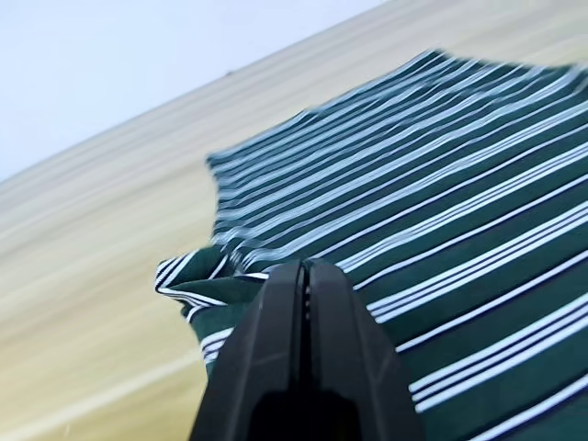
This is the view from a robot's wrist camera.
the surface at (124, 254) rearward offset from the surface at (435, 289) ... 0.113 meters
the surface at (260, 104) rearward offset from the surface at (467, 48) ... 0.098 meters
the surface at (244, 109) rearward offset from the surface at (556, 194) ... 0.284 meters
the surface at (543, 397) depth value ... 0.094 meters
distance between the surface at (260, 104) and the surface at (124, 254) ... 0.303 meters
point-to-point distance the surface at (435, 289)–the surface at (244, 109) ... 0.406 meters
